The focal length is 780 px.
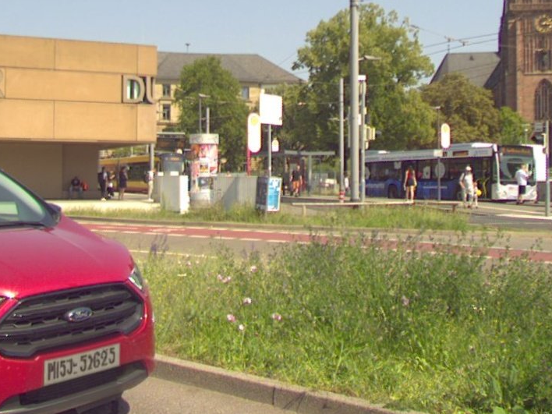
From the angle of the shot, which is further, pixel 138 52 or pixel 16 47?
pixel 138 52

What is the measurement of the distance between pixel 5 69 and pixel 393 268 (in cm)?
3106

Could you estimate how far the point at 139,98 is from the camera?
3734 centimetres

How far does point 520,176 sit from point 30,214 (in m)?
33.7

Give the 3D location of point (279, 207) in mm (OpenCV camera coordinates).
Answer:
(51, -9, 20983)

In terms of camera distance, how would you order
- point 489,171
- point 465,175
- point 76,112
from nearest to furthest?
point 465,175 → point 76,112 → point 489,171

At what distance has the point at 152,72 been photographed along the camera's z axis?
3757 centimetres

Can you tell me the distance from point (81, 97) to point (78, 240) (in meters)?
33.1

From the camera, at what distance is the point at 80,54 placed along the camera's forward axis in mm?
35992

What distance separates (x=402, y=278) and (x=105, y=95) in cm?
3130

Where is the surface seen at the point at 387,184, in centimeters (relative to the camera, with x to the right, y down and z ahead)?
(634, -130, 4597)

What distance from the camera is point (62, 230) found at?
4.45 m

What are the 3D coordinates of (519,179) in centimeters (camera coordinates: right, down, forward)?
(1091, -126, 3631)

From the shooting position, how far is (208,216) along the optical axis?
2099 centimetres

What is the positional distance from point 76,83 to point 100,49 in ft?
6.61

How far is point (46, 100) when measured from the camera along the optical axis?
3532cm

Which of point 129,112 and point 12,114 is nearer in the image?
point 12,114

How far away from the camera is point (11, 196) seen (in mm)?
4969

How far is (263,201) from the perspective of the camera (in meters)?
20.7

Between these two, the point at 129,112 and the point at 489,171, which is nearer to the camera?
the point at 129,112

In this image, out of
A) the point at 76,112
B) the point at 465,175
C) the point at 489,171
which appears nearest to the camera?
the point at 465,175

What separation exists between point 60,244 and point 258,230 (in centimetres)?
1564

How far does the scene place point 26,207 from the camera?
16.4ft
